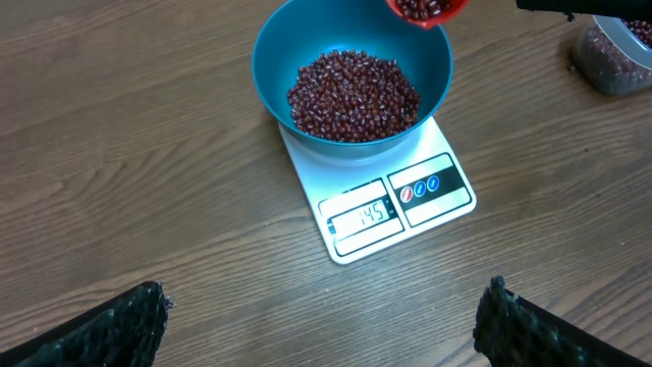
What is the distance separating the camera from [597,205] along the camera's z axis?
32.9 centimetres

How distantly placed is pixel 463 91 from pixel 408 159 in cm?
12.5

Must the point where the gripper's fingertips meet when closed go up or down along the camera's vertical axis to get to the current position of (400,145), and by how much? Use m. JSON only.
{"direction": "up", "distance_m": 0.073}

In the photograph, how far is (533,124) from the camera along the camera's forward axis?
1.189ft

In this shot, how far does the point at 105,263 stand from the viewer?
1.065ft

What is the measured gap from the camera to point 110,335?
7.3cm

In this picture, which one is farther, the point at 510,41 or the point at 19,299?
the point at 510,41

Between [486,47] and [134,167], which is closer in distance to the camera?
[134,167]

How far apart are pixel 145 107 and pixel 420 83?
1.026 feet

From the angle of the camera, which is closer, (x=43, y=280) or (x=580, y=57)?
(x=43, y=280)

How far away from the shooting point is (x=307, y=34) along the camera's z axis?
1.080 ft

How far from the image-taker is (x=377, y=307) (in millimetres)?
302

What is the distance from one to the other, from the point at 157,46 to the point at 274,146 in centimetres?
21.7

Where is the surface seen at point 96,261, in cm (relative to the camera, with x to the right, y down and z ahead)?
(-23.0, 7.7, 32.6)

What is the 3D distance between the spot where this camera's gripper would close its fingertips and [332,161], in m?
0.225

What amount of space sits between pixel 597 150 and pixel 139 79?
53.1 cm

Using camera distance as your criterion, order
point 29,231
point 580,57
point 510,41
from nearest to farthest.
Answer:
point 29,231 → point 580,57 → point 510,41

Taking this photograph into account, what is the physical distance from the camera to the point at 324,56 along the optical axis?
13.71 inches

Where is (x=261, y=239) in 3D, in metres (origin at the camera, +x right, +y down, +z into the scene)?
(-0.065, 0.054, 0.328)

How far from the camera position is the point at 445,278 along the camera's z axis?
1.014 ft

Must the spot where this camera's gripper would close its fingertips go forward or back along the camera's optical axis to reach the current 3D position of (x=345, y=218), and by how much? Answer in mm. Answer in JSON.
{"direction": "forward", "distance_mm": 219}

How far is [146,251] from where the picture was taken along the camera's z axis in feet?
1.076

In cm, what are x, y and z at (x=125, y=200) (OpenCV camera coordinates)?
(-21.3, 1.7, 34.8)

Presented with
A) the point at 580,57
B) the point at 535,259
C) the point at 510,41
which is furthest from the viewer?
the point at 510,41

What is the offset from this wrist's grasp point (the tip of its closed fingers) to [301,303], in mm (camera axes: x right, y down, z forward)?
(-23, 76, 211)

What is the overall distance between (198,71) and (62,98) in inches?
6.55

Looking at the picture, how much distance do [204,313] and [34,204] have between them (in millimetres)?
226
